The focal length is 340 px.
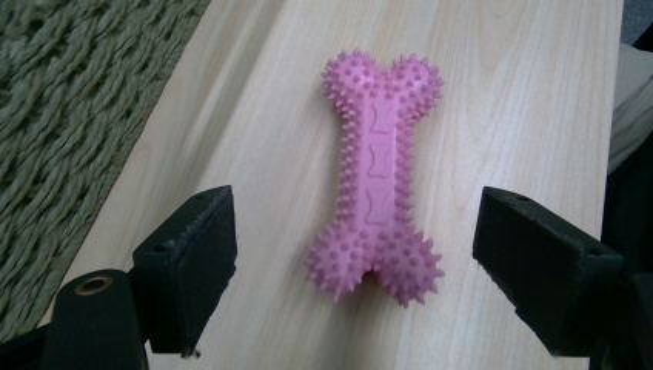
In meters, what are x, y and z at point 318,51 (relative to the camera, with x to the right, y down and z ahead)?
(-0.005, -0.077, 0.193)

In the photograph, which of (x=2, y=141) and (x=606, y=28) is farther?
(x=606, y=28)

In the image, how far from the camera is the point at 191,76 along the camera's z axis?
0.624 ft

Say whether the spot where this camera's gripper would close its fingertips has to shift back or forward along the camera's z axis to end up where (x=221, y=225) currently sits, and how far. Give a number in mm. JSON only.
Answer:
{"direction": "back", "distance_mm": 28}

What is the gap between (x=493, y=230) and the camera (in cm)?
9.0

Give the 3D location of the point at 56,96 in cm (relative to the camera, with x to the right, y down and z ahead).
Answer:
(-10.5, -3.5, 12.9)

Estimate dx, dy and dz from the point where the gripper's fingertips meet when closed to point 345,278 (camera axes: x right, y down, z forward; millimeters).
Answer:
(-2, 30, 20)

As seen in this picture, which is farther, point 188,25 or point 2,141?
point 188,25

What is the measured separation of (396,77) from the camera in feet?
0.515

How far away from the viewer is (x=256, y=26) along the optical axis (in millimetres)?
198

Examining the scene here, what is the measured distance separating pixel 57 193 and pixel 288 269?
0.106 metres

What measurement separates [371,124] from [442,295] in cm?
8.7

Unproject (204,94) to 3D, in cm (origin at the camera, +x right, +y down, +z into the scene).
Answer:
(-6.9, -5.1, 18.7)

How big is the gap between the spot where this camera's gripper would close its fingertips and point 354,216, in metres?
0.027

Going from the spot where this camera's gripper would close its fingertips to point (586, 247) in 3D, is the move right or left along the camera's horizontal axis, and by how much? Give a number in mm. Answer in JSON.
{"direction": "right", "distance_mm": 41}

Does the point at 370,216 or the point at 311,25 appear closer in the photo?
the point at 370,216

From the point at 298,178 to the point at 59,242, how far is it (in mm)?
113

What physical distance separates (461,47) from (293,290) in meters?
0.164

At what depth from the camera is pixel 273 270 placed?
16.2 centimetres

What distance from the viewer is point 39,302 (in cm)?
15.1

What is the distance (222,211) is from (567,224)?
8.2 centimetres

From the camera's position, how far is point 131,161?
0.177 metres

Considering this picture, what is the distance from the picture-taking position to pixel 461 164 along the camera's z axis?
0.174 metres

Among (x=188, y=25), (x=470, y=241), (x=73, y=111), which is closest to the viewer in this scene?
(x=73, y=111)

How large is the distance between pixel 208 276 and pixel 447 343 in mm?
122

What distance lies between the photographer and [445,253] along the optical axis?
0.533 ft

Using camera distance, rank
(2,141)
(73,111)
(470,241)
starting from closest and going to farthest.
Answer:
(2,141), (73,111), (470,241)
